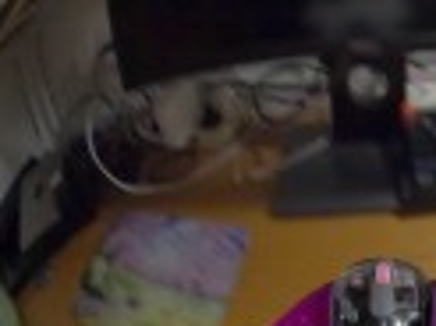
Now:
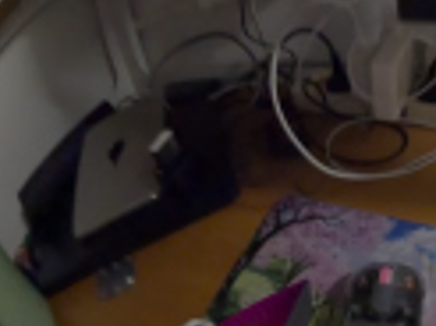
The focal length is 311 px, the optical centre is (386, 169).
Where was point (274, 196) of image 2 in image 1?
[115, 211]
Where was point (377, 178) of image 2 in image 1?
[168, 191]
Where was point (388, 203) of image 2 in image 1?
[169, 207]
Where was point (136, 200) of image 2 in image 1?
[49, 221]
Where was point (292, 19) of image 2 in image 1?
hidden
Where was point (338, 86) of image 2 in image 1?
[157, 127]
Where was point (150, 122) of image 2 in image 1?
[56, 169]
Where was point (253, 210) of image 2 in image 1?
[104, 221]
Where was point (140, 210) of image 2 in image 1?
[51, 228]
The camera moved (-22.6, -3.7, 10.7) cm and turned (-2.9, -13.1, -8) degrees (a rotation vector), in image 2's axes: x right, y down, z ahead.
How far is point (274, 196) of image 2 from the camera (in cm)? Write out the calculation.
Same point in image 1: (115, 211)
Lens distortion: too large to triangulate
Depth: about 32.9 cm
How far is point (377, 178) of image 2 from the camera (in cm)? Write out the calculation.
Same point in image 1: (168, 191)
Lens distortion: too large to triangulate
Depth: about 34.2 cm
